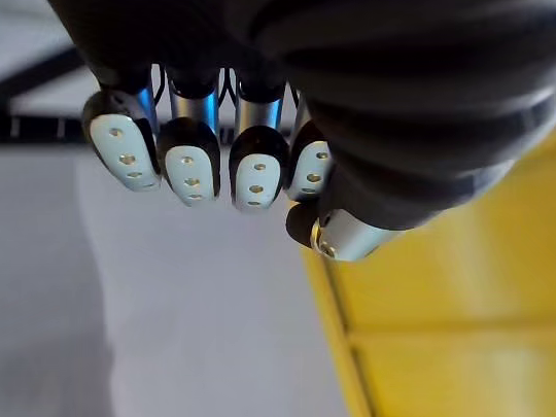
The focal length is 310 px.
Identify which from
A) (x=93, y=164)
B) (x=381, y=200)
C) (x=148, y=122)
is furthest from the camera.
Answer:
(x=93, y=164)

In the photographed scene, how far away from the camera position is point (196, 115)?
0.432ft

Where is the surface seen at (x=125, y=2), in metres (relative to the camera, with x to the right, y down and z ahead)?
(-0.030, -0.040, 0.061)

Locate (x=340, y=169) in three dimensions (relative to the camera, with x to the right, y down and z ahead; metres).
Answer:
(0.015, -0.010, 0.078)

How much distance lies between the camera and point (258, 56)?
2.69 inches

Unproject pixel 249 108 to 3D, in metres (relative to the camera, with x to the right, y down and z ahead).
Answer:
(-0.011, -0.038, 0.120)

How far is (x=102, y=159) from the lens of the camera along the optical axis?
10.0 cm

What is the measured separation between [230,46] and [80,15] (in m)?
0.030

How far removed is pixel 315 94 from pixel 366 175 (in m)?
0.020

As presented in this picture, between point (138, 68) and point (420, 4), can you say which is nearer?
point (420, 4)

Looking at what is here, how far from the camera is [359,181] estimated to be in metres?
0.071

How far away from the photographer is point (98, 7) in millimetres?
61

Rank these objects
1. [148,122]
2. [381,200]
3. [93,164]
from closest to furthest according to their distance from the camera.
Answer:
[381,200] < [148,122] < [93,164]

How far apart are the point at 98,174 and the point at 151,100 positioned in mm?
616

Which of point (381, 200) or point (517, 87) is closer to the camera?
point (517, 87)

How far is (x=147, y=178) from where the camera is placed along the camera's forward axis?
0.113m

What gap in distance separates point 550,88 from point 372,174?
31mm

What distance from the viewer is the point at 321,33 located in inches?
2.19

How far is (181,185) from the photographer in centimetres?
10.9

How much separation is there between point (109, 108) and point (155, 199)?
24.42 inches

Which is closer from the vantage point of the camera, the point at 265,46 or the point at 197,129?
the point at 265,46

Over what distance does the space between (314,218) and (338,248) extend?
0.042ft

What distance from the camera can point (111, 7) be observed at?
0.061 meters
